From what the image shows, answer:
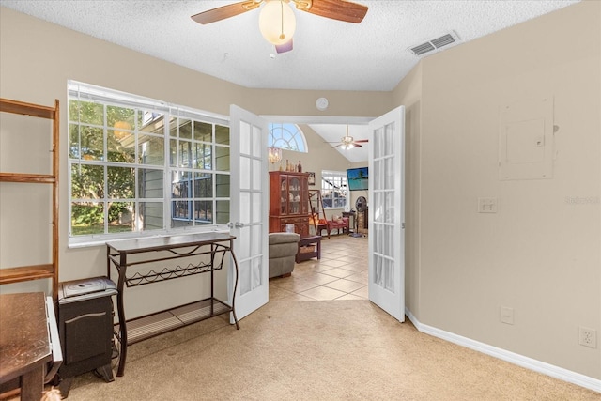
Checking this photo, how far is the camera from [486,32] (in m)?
2.32

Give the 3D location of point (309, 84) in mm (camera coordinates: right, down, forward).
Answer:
(100, -1292, 3416)

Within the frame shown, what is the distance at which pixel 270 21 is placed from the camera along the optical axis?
1.54 m

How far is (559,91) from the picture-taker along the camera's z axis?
2080 millimetres

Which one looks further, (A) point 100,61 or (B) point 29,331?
(A) point 100,61

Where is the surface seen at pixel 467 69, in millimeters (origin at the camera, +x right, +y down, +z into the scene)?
(1351, -1058, 2475)

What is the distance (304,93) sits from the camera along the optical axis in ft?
11.7

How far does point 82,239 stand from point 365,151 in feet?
25.8

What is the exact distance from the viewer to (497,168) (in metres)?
2.34

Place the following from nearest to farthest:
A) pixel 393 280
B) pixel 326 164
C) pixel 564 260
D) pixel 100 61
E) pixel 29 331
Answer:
1. pixel 29 331
2. pixel 564 260
3. pixel 100 61
4. pixel 393 280
5. pixel 326 164

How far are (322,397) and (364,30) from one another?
2546 mm

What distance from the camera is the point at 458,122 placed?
253cm

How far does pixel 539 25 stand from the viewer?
214 centimetres

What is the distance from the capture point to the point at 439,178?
2.64 m

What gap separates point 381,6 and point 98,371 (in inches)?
122

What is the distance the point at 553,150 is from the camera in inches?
82.7

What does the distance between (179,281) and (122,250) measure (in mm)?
975

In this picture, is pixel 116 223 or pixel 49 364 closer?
pixel 49 364

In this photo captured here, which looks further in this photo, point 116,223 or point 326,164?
point 326,164

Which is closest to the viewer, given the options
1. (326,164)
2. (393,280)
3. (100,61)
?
(100,61)

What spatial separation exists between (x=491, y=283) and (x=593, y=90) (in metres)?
1.46

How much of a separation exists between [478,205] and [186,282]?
8.93 feet

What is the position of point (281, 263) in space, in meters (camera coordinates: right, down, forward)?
(-0.29, 0.94, 4.57)
